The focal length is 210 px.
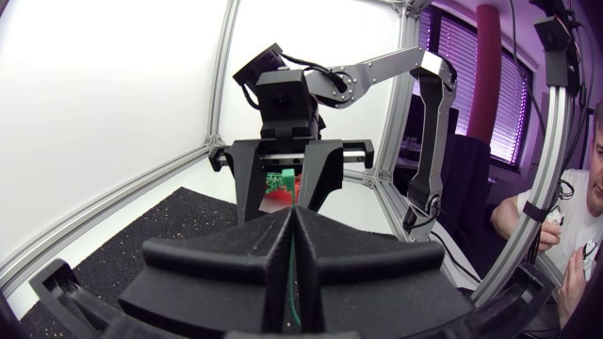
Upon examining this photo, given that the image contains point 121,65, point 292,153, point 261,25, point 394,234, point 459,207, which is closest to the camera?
point 292,153

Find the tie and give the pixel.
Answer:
(291, 268)

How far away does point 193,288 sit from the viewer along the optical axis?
0.04m

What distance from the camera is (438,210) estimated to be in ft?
1.30

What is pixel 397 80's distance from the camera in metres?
0.71

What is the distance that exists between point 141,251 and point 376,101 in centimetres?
85.7

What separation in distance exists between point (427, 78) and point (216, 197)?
0.60 metres

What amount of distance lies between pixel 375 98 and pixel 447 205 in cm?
73.5

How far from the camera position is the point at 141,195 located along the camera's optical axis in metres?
0.46

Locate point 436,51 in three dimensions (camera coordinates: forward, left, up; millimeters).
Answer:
(1980, -1780, 1267)

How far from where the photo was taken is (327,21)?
28.03 inches

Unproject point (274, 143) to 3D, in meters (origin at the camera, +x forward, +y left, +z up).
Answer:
(0.200, 0.017, 0.010)

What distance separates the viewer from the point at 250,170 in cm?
16.9

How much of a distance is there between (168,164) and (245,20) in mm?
637

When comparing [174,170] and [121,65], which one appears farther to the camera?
[174,170]

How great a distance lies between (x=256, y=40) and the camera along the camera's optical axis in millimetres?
766

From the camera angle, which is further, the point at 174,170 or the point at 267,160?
the point at 174,170

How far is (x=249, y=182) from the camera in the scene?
6.43 inches
